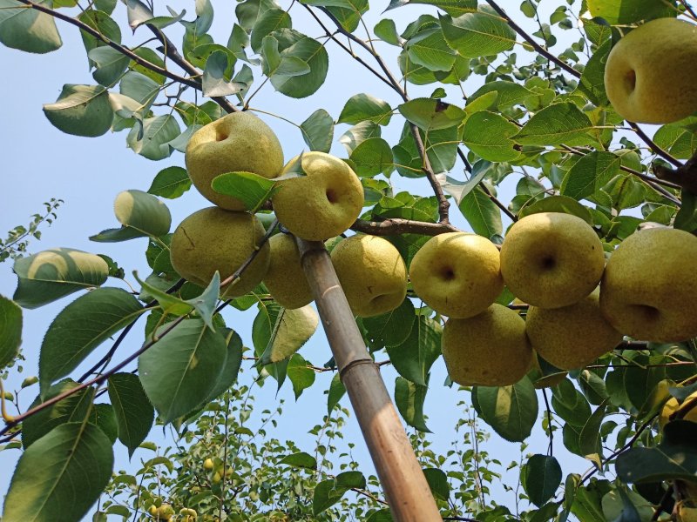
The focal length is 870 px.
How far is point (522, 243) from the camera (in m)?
0.691
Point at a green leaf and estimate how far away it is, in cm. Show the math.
Position in the image: (84, 330)
Edges: (38, 371), (128, 292)
Size in pixels = √((128 − 38)² + (371 − 292)²) = 120 px
Physical size ≈ 9.0 cm
Distance from the camera = focal length × physical size ÷ size in pixels = 870 × 9.0 ÷ 120 = 65.2 cm
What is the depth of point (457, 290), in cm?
71.6
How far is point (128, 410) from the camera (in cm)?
71.3
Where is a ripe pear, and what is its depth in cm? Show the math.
Position in the image: (551, 259)
Edges: (501, 258), (604, 260)
Size in pixels = √((604 − 501)² + (260 − 258)²) = 103 px
Physical size ≈ 8.1 cm
Distance from the camera = focal length × physical size ÷ size in pixels = 870 × 8.1 ÷ 103 = 68.4 cm
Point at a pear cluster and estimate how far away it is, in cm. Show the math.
Position in the image: (241, 234)
Edges: (186, 163), (403, 295)
Size in pixels = √((403 − 186)² + (295 − 163)²) = 254 px
Physical size ≈ 21.5 cm
Distance from the camera = focal length × physical size ÷ size in pixels = 870 × 21.5 ÷ 254 = 73.6 cm
